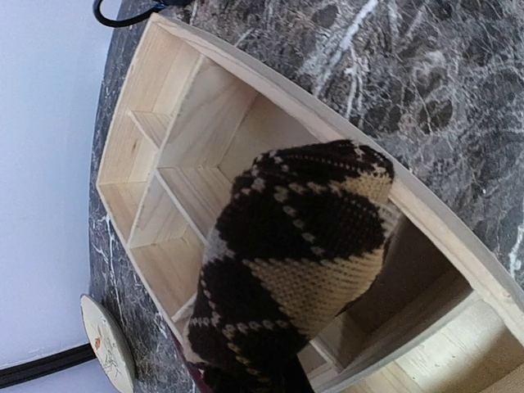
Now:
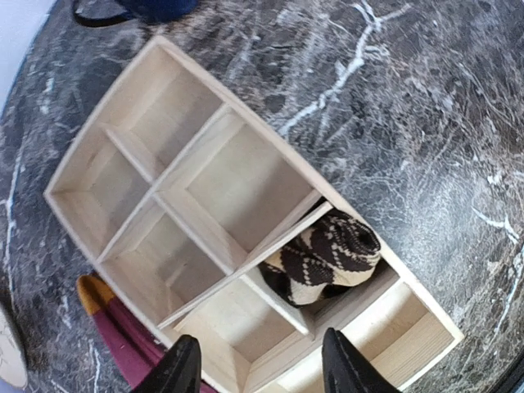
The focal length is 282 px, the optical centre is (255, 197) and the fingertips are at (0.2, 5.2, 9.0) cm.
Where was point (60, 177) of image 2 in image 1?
[103, 170]
